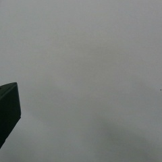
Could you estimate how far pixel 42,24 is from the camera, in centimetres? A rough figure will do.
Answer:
~22 centimetres
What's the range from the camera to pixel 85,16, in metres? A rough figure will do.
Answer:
~0.22 metres
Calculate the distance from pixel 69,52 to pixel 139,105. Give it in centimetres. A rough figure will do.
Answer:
~11 centimetres
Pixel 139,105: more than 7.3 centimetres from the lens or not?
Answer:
Yes
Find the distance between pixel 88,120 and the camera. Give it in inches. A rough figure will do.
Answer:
~6 inches
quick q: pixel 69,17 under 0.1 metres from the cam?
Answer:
No
